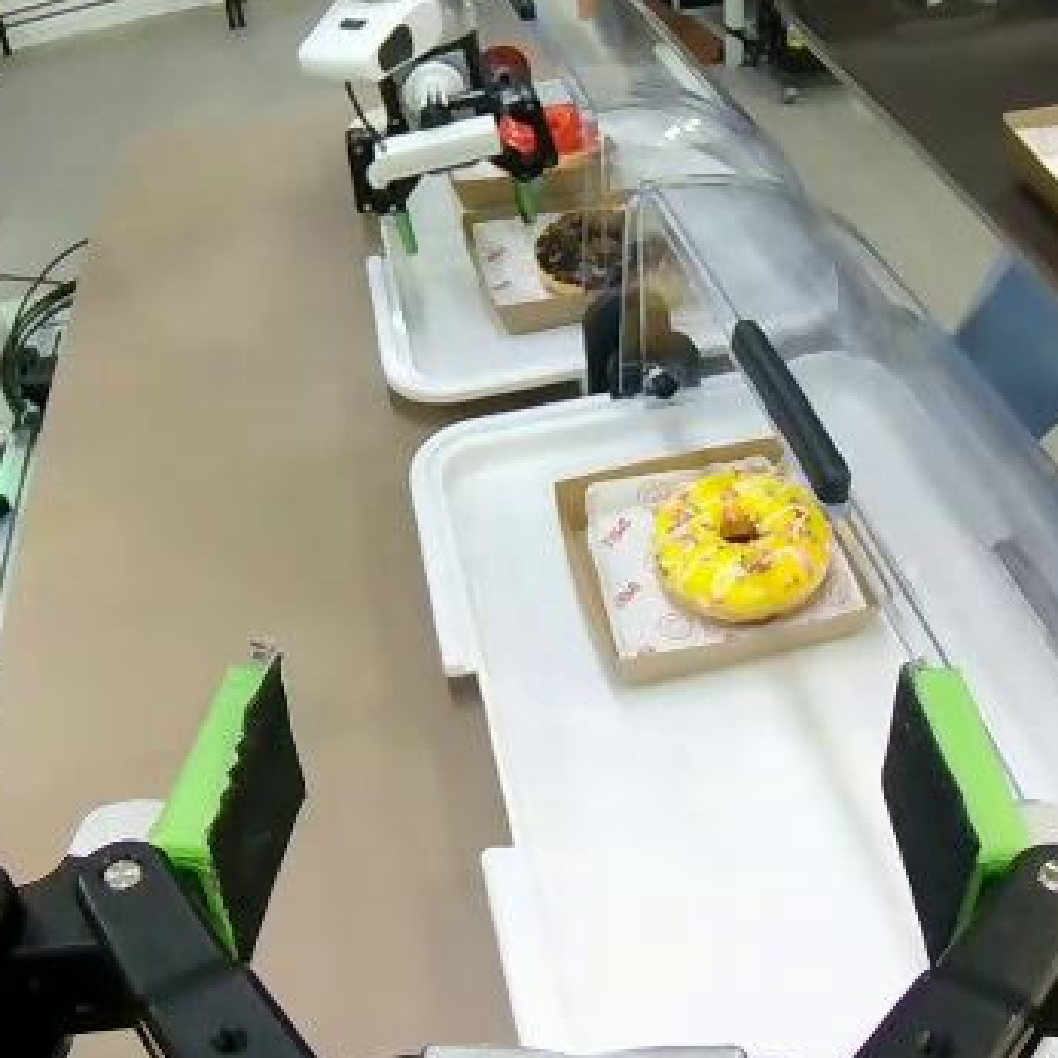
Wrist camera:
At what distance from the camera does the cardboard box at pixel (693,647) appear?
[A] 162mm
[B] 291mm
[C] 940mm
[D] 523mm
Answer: D
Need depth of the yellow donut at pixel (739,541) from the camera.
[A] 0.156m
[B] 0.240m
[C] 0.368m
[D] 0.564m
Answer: D
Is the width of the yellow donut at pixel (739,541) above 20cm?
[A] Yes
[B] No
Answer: B
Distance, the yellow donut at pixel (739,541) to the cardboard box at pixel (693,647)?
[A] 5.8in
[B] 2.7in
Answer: B
